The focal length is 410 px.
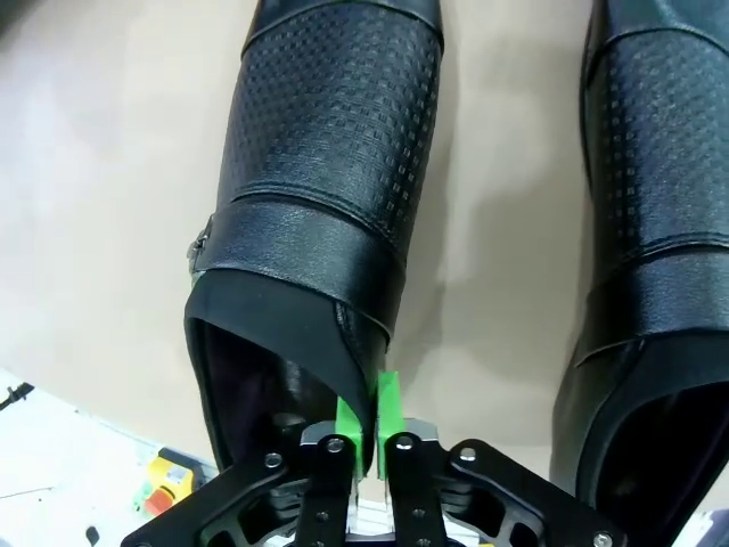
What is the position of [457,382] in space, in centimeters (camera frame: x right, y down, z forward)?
(5.0, 5.4, 21.3)

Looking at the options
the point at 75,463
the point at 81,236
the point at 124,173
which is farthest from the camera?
the point at 75,463

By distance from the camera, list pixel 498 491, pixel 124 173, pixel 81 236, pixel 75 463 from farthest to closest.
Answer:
pixel 75 463, pixel 81 236, pixel 124 173, pixel 498 491

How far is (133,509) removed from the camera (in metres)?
0.544

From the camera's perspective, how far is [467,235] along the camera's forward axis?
0.182 metres

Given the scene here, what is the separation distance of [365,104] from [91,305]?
0.282 meters

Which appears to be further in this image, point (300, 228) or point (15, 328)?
point (15, 328)

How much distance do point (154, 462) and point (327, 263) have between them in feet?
1.987

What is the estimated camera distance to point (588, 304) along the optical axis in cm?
12.9

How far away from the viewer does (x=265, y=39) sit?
5.00 inches

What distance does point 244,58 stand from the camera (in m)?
0.136

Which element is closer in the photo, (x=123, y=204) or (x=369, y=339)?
(x=369, y=339)

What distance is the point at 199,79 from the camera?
0.610 feet

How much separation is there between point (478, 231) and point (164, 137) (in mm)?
176

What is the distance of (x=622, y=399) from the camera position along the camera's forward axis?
0.098 m

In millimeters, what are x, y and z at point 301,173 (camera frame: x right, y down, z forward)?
(-17, -30, 113)

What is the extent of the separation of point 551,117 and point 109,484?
732mm

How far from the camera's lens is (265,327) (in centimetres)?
10.4

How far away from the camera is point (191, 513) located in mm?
79

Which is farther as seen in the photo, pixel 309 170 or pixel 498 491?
pixel 309 170

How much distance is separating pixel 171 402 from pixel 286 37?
10.92 inches

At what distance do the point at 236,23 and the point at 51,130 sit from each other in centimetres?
17.8

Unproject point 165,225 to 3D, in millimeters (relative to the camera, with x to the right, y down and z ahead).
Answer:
(-118, -33, 227)
